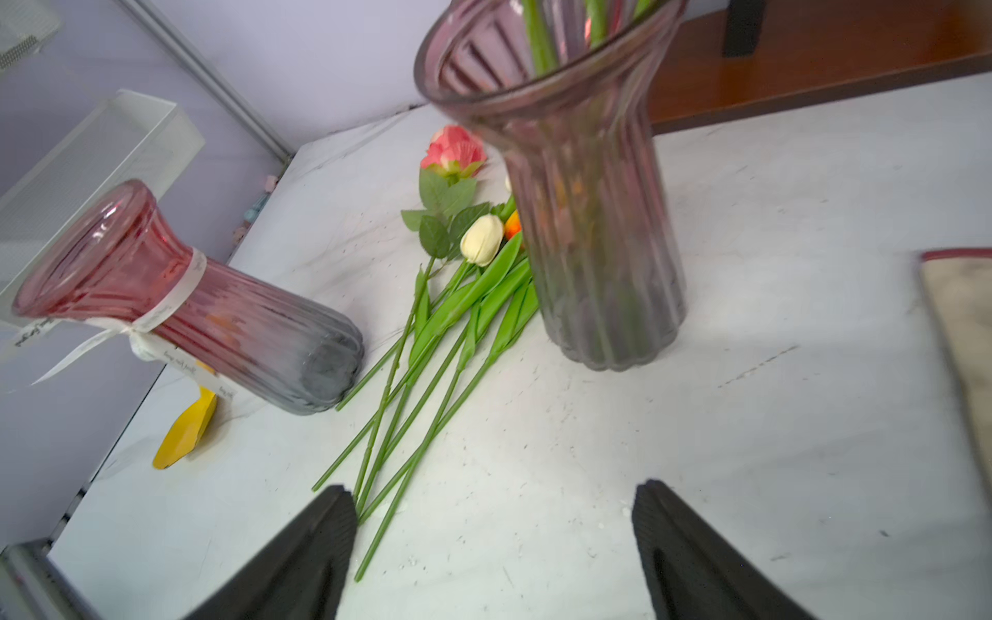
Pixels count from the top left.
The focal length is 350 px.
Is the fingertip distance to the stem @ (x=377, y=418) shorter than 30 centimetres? yes
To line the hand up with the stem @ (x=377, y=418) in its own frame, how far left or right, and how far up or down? left: 10.3 centimetres and down: 13.6 centimetres
